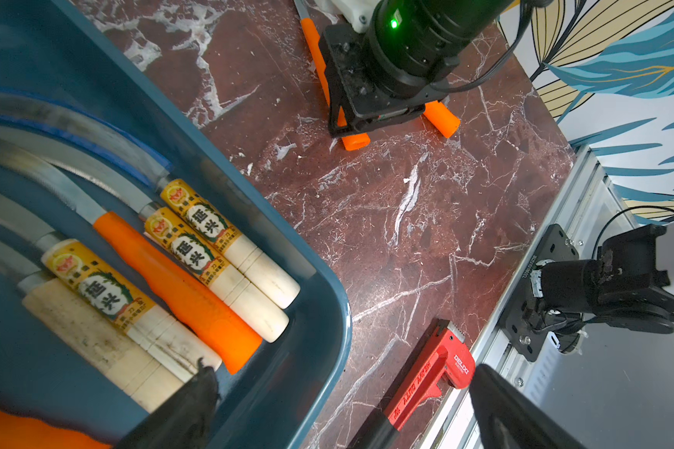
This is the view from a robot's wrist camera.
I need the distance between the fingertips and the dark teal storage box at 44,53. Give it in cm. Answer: 29.5
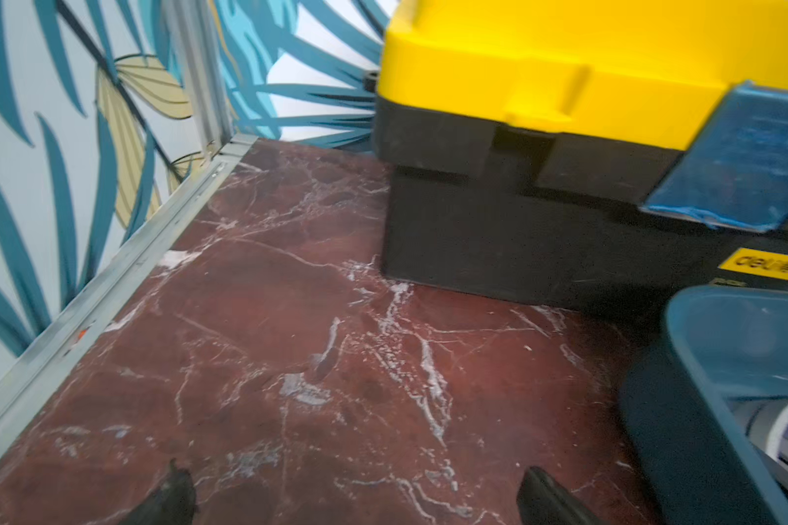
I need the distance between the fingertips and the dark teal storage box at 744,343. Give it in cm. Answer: 25.6
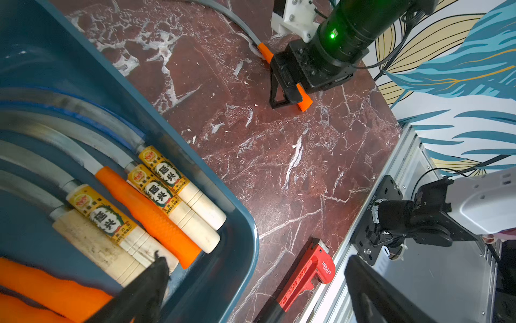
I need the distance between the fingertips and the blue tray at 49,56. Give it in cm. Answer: 30.1
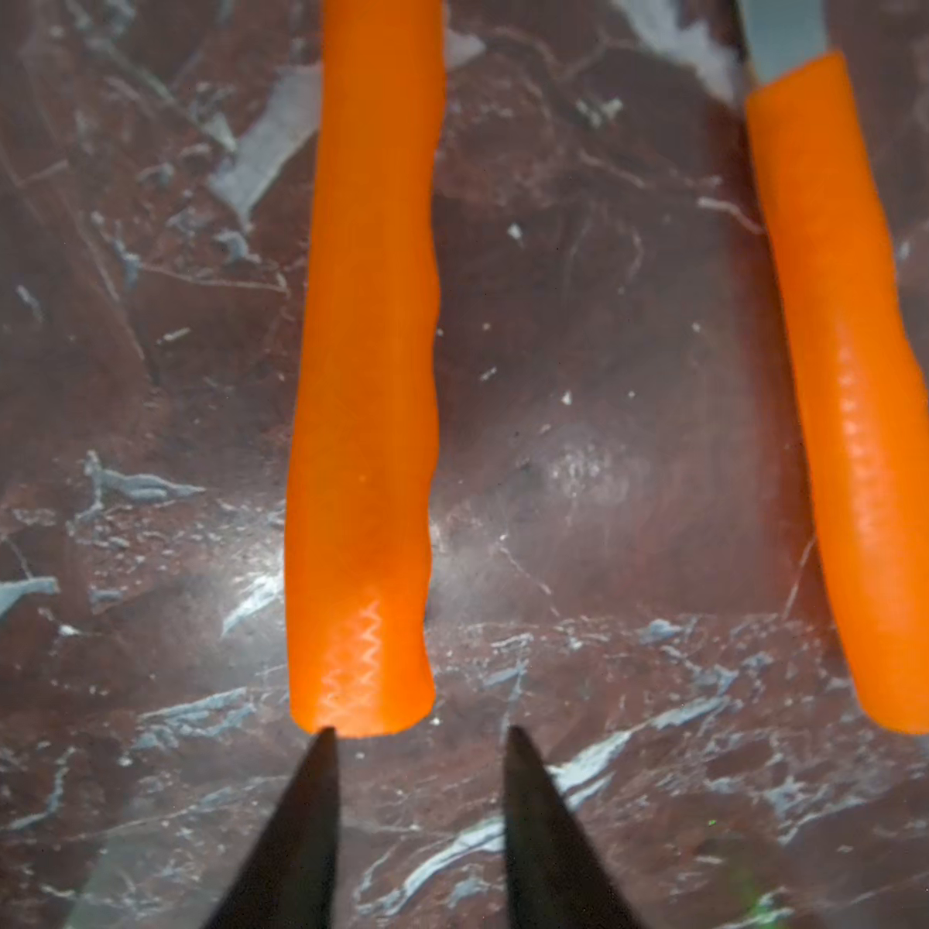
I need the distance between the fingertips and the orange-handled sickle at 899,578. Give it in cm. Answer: 10.6
